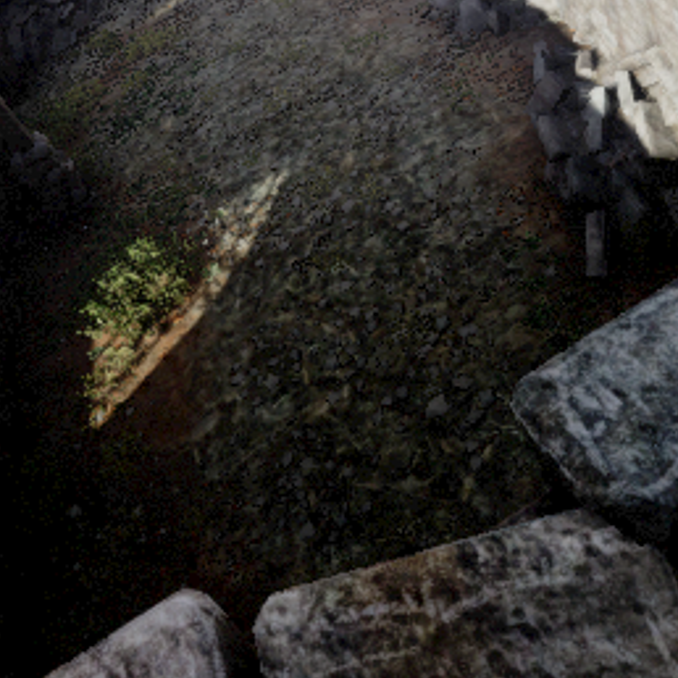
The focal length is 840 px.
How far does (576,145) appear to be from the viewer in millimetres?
8757

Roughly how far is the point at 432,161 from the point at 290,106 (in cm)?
298

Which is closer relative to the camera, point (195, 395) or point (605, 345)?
point (605, 345)

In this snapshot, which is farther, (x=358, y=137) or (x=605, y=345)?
(x=358, y=137)

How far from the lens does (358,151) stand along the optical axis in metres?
10.5

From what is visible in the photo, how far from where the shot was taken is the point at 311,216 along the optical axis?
10.1m

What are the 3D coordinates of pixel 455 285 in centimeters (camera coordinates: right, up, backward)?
(116, 60, -850)

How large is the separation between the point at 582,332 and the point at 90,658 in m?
6.69

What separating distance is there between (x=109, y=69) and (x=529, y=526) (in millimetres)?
15671

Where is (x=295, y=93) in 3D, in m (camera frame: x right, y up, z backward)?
(-0.64, 3.67, -11.97)

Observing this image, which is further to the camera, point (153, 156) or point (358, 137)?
point (153, 156)

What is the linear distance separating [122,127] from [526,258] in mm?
7806

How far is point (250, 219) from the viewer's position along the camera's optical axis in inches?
413

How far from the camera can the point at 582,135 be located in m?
8.73

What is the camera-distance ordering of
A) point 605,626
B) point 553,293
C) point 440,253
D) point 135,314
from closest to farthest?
point 605,626 → point 553,293 → point 440,253 → point 135,314

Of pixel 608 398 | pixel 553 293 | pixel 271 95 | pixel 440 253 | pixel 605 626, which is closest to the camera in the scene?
pixel 605 626

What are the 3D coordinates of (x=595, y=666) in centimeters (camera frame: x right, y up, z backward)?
(32, -39, -119)

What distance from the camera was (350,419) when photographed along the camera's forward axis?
8052 millimetres

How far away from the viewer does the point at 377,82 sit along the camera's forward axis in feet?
37.1

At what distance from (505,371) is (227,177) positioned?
5.33 metres

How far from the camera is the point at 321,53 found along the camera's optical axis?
12412 millimetres

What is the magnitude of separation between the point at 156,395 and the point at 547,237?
442 cm

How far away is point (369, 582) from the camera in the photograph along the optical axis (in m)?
1.26
